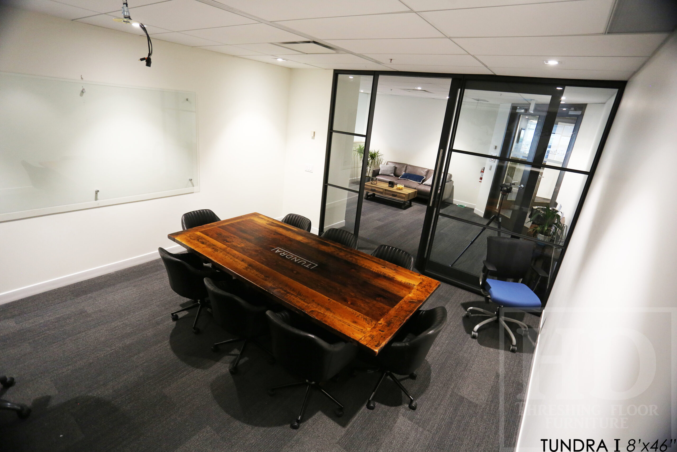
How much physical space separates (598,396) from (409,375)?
6.52ft

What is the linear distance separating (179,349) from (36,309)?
1.64 meters

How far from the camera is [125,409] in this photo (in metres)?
2.37

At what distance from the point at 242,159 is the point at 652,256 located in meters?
5.15

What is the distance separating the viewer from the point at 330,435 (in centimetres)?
233

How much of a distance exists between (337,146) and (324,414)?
4.09 meters

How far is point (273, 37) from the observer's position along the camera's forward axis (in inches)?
118

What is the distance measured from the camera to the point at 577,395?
1361 millimetres

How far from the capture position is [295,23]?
237cm

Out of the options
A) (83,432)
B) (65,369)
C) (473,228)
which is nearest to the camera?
(83,432)

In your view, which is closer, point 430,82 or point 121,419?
point 121,419

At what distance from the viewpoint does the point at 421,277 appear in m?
3.11

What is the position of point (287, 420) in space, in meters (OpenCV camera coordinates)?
(-0.38, 1.45, 2.42)

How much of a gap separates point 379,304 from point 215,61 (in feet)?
13.3

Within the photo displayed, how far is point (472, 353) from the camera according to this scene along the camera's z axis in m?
3.35

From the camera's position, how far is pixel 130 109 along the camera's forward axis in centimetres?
379

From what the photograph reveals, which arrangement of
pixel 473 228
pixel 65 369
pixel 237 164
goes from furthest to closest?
pixel 237 164
pixel 473 228
pixel 65 369

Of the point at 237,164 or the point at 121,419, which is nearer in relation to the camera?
the point at 121,419

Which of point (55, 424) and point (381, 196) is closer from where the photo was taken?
point (55, 424)

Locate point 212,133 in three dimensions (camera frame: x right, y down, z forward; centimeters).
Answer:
(-186, -137, 479)

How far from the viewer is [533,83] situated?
362 cm

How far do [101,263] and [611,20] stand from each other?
5.08 metres

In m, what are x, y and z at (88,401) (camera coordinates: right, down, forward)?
(-1.86, 1.30, 2.40)
